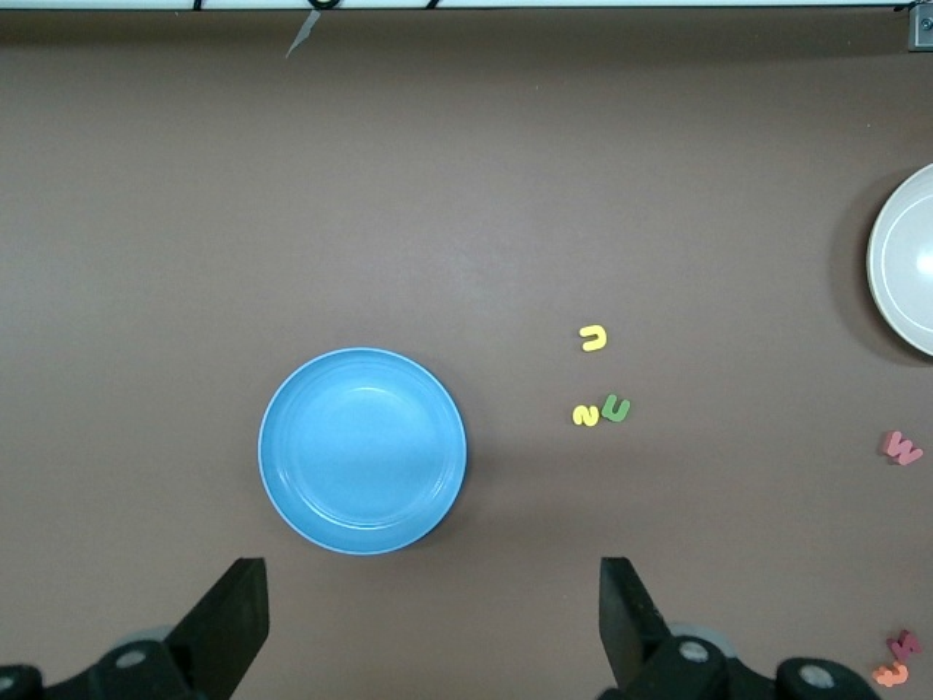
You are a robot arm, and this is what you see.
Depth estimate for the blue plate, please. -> approx. 55.6 centimetres
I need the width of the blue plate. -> approx. 19.9 centimetres
